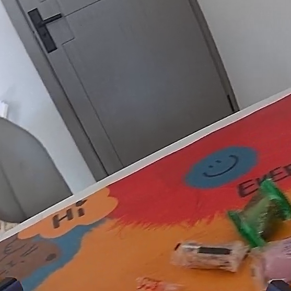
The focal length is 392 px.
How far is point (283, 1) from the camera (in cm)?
110.5
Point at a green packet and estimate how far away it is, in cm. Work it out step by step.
Position in the image: (262, 212)
Edge pixels: (249, 201), (276, 230)
Span in pixels = √((276 - 249)² + (230 - 201)²) = 40 px
Real span ≈ 3.5 cm
Distance from the camera = focal length × real span / span in pixels = 392 × 3.5 / 40 = 34.3 cm
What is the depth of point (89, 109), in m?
1.95
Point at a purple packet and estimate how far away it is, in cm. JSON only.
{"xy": [290, 262], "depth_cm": 26.2}
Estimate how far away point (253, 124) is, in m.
0.54
